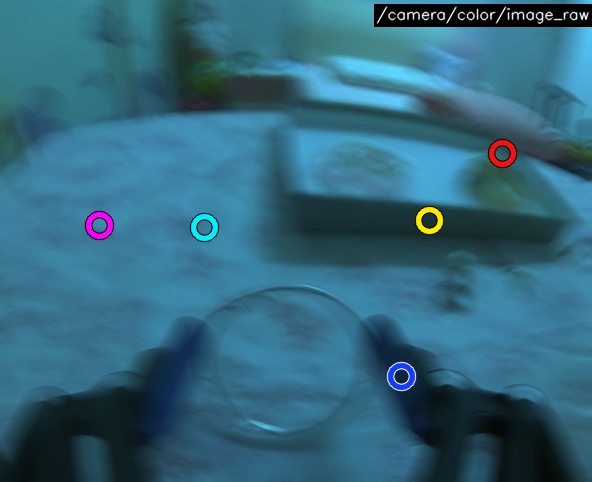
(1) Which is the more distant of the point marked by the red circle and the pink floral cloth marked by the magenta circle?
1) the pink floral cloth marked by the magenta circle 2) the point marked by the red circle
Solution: 2) the point marked by the red circle
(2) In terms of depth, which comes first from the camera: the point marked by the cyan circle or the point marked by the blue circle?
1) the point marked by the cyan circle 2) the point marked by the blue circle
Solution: 2) the point marked by the blue circle
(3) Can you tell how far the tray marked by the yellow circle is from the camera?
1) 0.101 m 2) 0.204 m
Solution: 2) 0.204 m
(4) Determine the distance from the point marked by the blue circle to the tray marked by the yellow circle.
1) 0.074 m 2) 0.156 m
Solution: 2) 0.156 m
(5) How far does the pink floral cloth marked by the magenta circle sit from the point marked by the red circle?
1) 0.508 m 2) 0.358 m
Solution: 1) 0.508 m
